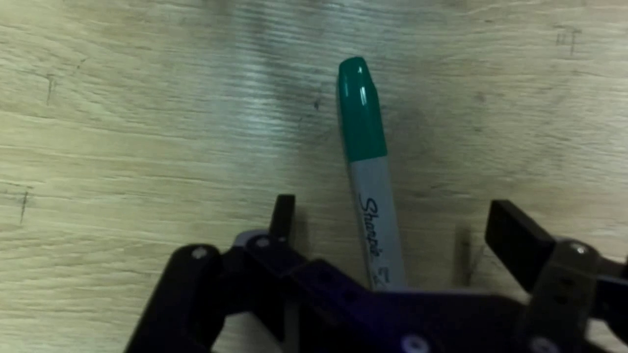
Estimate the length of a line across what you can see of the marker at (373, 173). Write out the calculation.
True size ≈ 2.0 cm
Edges: (349, 178), (389, 171)
Apparent size = √((389 − 349)² + (178 − 171)²) = 41 px
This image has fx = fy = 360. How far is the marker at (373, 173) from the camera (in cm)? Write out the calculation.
Distance = focal length × true size ÷ apparent size = 360 × 2.0 ÷ 41 = 17.6 cm
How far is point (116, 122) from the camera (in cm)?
19.1
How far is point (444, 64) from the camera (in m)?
0.194
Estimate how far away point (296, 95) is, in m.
0.192
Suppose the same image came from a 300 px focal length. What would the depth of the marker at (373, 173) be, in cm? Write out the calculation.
Distance = focal length × true size ÷ apparent size = 300 × 2.0 ÷ 41 = 14.6 cm
